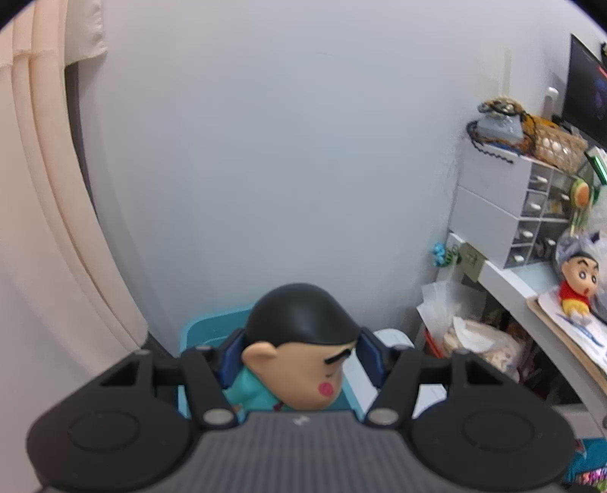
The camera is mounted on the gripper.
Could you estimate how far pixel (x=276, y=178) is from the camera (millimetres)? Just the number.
402

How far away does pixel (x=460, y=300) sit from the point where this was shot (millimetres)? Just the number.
479

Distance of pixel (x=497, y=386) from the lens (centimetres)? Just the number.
6.1

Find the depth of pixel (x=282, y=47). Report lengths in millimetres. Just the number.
300

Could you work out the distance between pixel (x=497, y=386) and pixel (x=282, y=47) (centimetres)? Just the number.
42.2

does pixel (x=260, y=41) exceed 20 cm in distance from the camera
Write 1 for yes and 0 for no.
1

